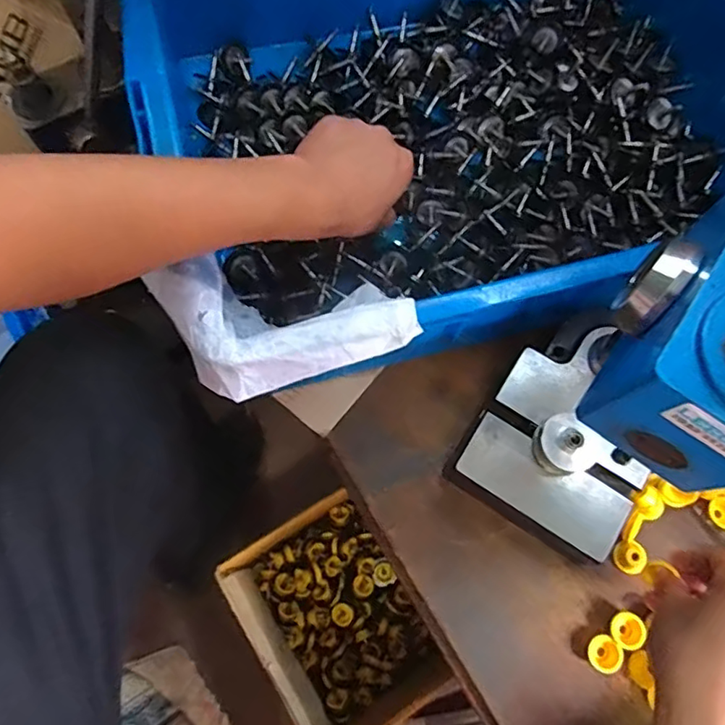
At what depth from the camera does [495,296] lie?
0.38 meters

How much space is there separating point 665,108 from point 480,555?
42.5 cm

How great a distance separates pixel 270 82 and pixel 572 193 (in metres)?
0.29

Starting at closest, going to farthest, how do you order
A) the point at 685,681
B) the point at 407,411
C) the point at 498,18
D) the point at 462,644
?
the point at 685,681
the point at 462,644
the point at 407,411
the point at 498,18

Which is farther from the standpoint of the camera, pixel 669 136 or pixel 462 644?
pixel 669 136

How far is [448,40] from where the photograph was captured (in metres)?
0.54

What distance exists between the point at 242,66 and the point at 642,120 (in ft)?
1.21

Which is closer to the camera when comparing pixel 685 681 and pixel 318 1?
pixel 685 681

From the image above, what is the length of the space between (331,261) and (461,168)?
0.15 m

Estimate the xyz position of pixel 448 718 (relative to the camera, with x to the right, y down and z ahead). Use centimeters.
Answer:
(11.3, 46.9, 74.5)

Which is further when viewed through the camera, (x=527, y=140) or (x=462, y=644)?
(x=527, y=140)

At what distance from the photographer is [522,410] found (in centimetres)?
43.3

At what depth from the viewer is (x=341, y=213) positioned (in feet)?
1.23

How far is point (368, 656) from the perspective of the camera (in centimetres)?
68.3

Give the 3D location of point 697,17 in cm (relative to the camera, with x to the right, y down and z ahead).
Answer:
(32.8, -33.9, 55.4)

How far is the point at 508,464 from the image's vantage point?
0.41 metres

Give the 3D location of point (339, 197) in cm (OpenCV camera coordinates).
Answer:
(-1.5, -10.8, 37.0)

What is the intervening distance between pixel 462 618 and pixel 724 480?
260 millimetres

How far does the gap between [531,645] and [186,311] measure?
0.35 meters

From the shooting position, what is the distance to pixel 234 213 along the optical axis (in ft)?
1.08

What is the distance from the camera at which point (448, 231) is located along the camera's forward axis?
49.5 centimetres

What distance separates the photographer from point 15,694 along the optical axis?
35.2cm

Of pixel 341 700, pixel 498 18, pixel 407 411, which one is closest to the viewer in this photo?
pixel 407 411
